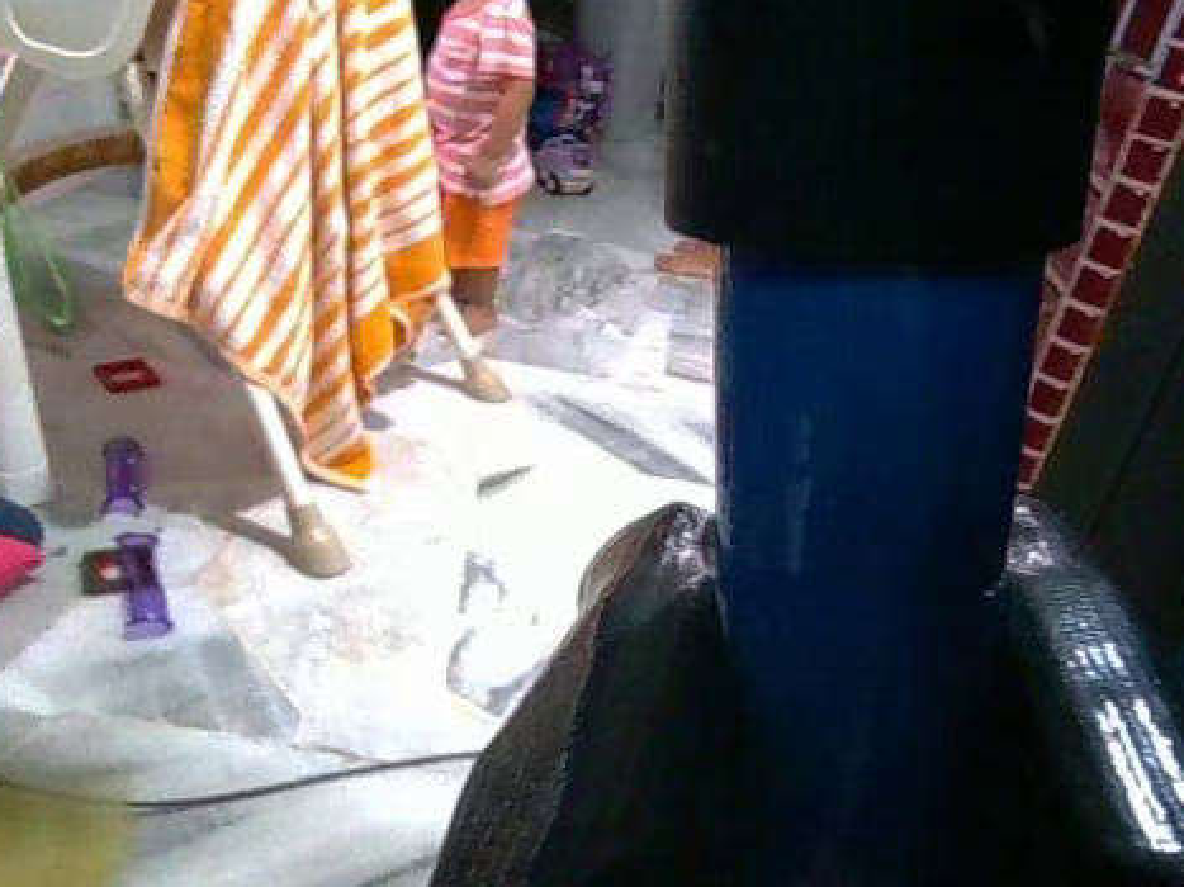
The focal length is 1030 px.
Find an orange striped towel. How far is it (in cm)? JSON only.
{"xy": [280, 153], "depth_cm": 114.9}
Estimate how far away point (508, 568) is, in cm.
134.1
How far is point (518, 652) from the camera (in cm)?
121.8
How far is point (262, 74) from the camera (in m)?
1.102
